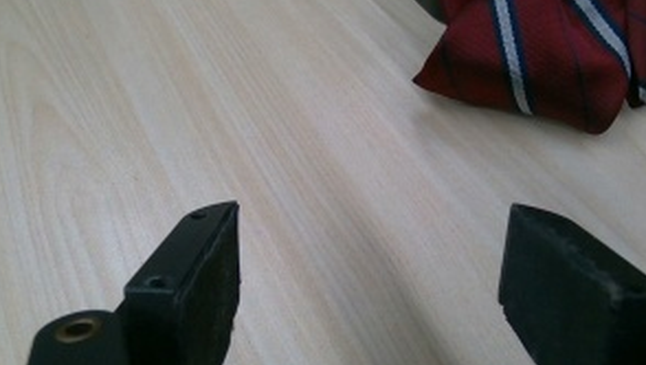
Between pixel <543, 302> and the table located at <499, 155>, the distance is 3.7 inches.
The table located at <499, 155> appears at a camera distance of 6.7 inches.
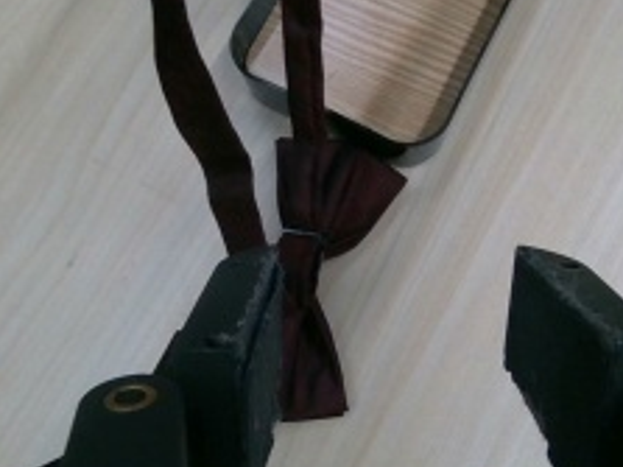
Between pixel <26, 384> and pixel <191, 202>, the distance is 4.2 inches.
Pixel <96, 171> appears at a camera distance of 11.2 inches.
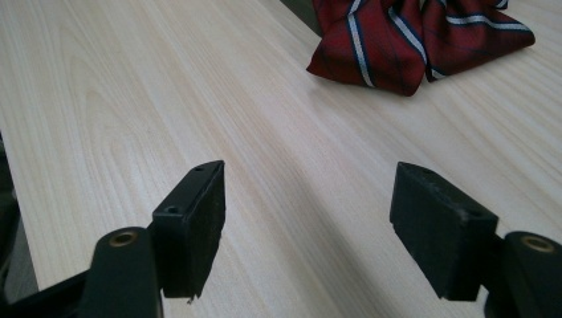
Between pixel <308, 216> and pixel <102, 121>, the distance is 6.2 inches.
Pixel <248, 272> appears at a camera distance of 6.0 inches.
